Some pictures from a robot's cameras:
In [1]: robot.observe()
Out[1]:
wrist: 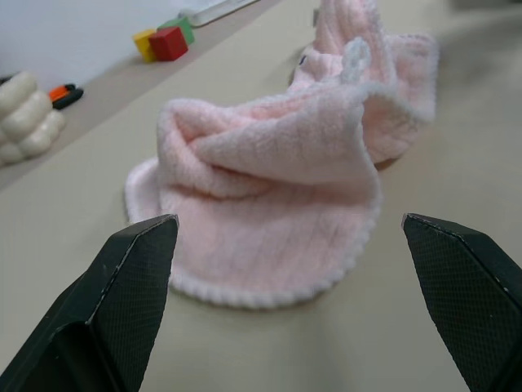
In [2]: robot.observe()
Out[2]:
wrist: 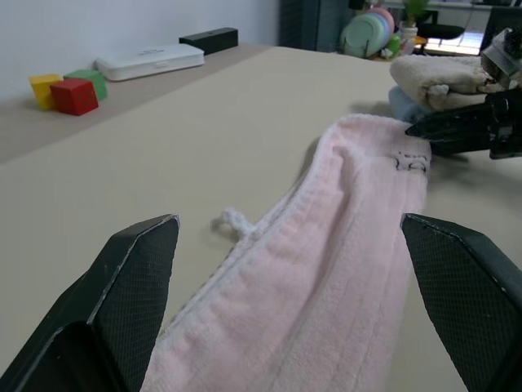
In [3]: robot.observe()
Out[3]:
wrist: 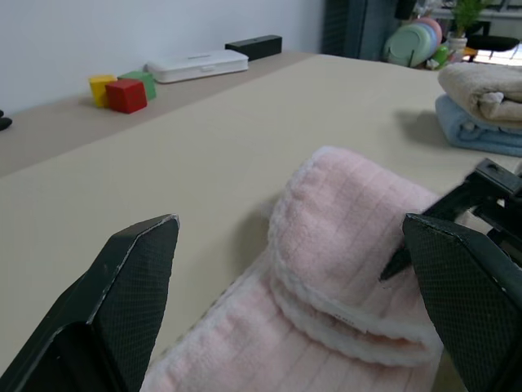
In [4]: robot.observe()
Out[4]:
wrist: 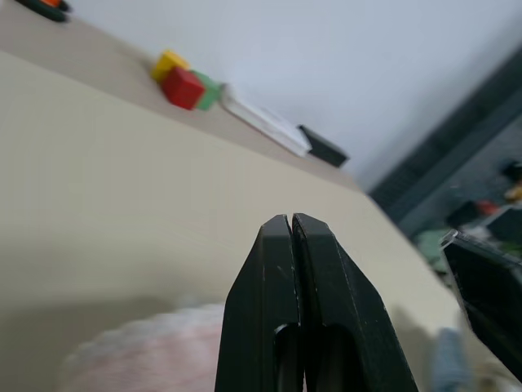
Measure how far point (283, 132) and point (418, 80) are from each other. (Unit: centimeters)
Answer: approx. 50.7 centimetres
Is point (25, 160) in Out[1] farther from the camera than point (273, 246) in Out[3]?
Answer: yes
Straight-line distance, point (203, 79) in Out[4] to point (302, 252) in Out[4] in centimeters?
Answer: approx. 45.5 centimetres
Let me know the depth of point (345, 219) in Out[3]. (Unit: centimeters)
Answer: approx. 19.9 centimetres
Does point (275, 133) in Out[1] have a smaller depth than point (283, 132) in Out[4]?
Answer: yes
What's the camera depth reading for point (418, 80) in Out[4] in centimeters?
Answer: approx. 87.5 centimetres
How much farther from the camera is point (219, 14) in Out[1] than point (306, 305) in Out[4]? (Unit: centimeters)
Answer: 56.0 centimetres
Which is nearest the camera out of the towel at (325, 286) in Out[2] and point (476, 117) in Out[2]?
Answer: the towel at (325, 286) in Out[2]
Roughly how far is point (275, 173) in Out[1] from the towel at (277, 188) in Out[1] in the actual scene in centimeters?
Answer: approx. 2.9 centimetres
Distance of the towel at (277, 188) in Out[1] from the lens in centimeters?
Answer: approx. 20.7 centimetres
